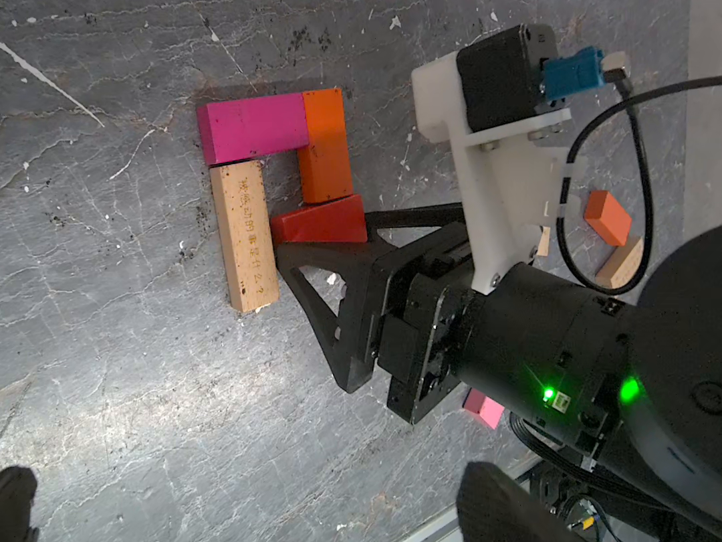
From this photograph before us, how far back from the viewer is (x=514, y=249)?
0.703 ft

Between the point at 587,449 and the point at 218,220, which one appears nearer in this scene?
the point at 587,449

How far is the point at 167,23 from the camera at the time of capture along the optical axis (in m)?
0.204

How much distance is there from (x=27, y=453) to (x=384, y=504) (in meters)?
0.251

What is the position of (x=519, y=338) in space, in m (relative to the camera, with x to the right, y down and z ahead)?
(0.058, 0.024, 0.198)

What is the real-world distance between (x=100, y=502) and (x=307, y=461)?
131 mm

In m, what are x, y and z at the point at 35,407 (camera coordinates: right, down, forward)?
(-0.150, 0.060, 0.181)

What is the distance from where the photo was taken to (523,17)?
0.409m

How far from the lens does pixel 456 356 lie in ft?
0.701

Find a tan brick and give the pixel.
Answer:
(619,266)

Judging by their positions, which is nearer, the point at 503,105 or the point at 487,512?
the point at 487,512

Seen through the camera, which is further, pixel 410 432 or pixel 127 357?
pixel 410 432

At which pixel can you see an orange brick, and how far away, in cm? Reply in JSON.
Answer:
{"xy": [607, 218], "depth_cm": 51.3}

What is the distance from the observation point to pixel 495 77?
0.589ft

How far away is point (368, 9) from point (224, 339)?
0.217 metres

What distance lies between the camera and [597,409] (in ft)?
0.604

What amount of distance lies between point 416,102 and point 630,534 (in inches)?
23.99

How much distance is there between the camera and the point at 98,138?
187mm

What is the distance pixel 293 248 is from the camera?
240 millimetres
